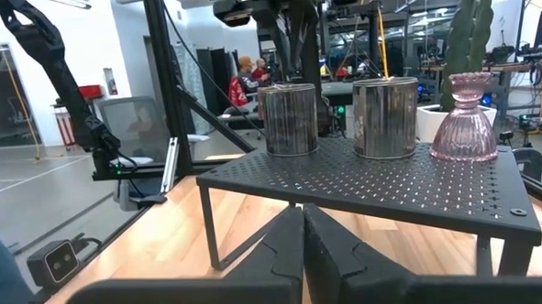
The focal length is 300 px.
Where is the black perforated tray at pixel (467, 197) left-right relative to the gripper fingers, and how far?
Right 148mm.
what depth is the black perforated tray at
Approx. 244mm.
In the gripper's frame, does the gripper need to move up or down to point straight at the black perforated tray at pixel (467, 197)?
Down.
